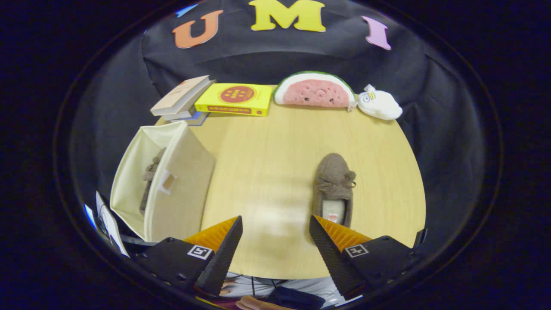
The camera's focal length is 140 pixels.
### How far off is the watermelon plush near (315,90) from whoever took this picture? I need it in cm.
The watermelon plush near (315,90) sits about 40.4cm away.

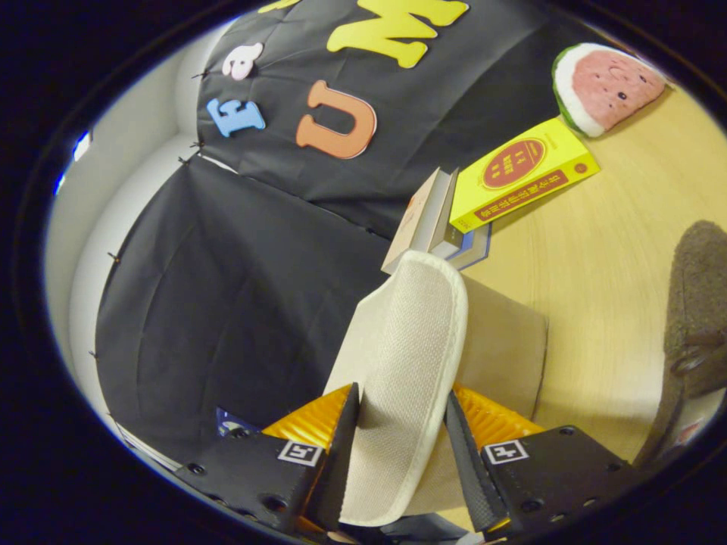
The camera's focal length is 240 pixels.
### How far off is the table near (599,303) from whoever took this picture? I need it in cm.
The table near (599,303) sits about 14.2cm away.

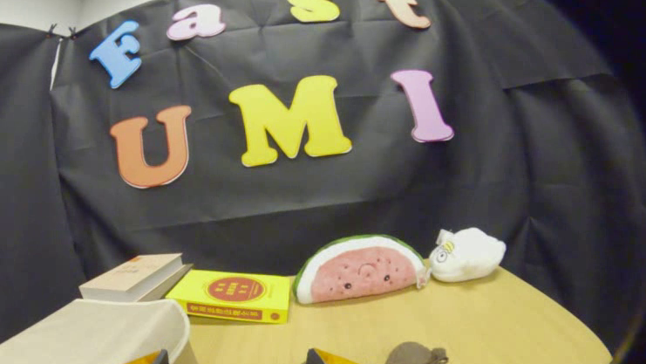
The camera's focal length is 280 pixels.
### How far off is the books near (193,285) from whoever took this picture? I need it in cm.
The books near (193,285) sits about 52.7cm away.

